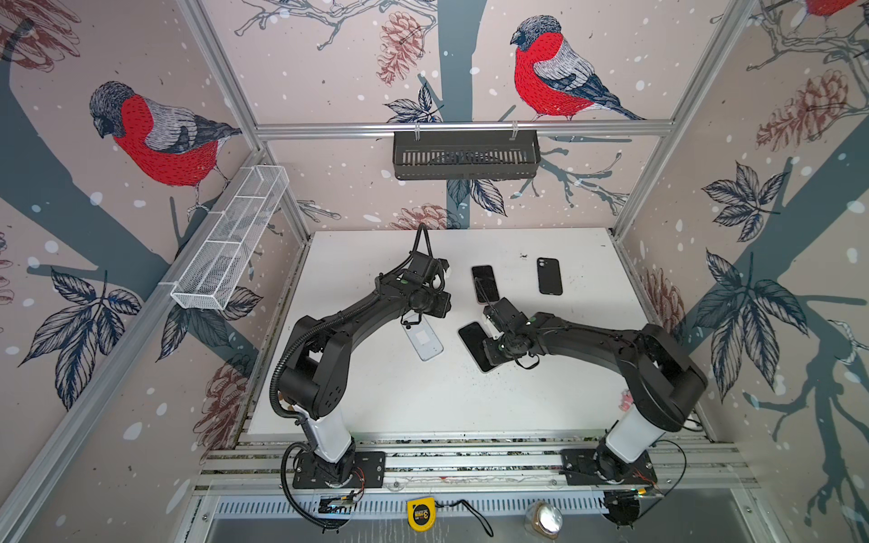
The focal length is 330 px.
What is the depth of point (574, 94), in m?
0.903
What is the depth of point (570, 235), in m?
1.250
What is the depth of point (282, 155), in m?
1.031
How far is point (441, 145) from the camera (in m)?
0.955
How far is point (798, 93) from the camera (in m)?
0.606
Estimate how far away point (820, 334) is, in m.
0.580
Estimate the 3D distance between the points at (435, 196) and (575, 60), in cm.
56.1
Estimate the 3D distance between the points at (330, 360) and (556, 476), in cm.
59.6
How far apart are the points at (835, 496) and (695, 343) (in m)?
0.369
